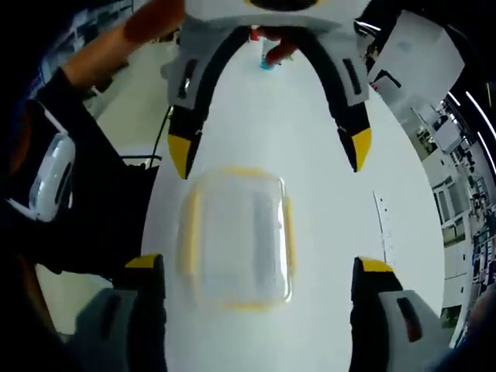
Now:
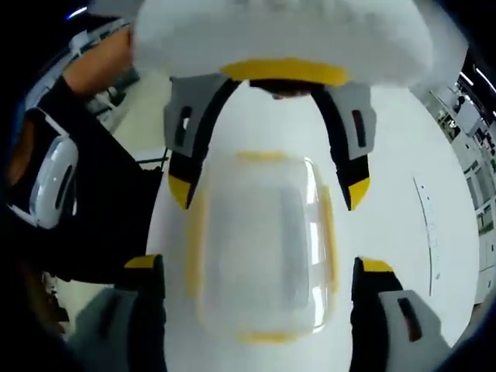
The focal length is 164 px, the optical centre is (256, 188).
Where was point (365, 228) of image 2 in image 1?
[322, 231]
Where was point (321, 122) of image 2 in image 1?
[294, 139]
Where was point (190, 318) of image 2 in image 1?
[181, 301]
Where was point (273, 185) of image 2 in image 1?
[249, 193]
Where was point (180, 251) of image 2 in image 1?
[173, 244]
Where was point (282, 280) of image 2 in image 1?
[254, 268]
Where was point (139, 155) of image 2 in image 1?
[125, 150]
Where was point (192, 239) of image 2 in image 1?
[183, 233]
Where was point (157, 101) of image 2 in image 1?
[141, 92]
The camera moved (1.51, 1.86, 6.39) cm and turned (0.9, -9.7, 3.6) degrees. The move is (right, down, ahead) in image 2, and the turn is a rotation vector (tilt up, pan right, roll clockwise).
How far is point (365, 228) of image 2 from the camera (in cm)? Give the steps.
Match in image 1: (322, 231)
Lens distortion: too large to triangulate
Depth ≈ 22.5 cm
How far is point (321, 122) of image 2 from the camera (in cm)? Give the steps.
Match in image 1: (294, 139)
Lens distortion: too large to triangulate
Depth ≈ 34.0 cm
